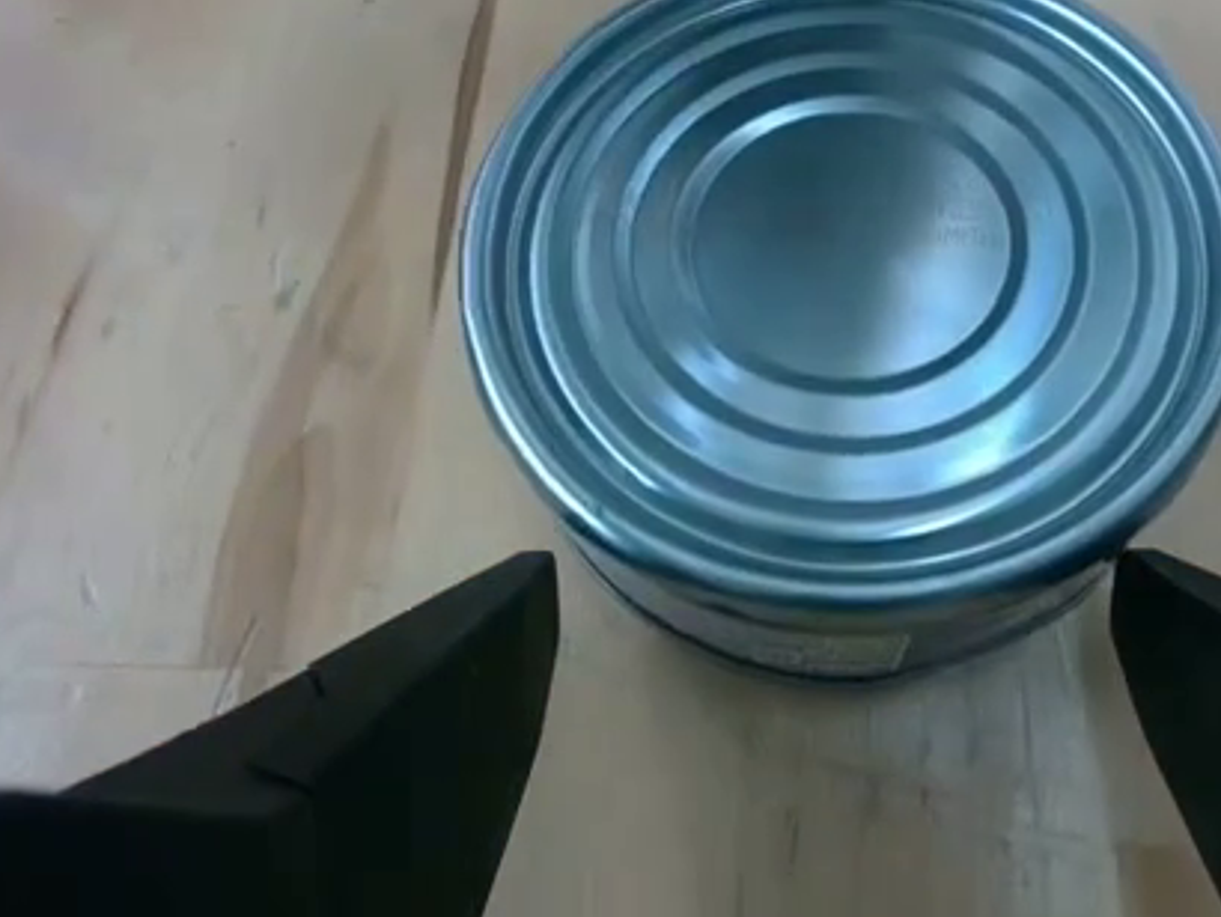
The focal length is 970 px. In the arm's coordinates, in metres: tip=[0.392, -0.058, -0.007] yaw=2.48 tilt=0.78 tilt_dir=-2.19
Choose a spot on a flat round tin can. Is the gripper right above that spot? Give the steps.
Flat round tin can: pixel (856, 320)
Where the gripper would land: (842, 584)
Error right in the image ≈ 0.001 m
Error up in the image ≈ 0.020 m
Image right, in the arm's axes = (cos(yaw), sin(yaw)) = (cos(2.48), sin(2.48)) = (-0.789, 0.614)
Image up, in the arm's axes = (-sin(yaw), cos(yaw)) = (-0.614, -0.789)
Move = error right · image right + error up · image up = 0.001 · (-0.789, 0.614) + 0.020 · (-0.614, -0.789) = (-0.013, -0.015) m
Goal = tip + move = (0.392, -0.058) + (-0.013, -0.015) = (0.379, -0.073) m
Distance to move = √((-0.013)² + (-0.015)²) = 0.01985 m
Lined up (within 0.02 m)? 0.01985 < 0.02, so yes
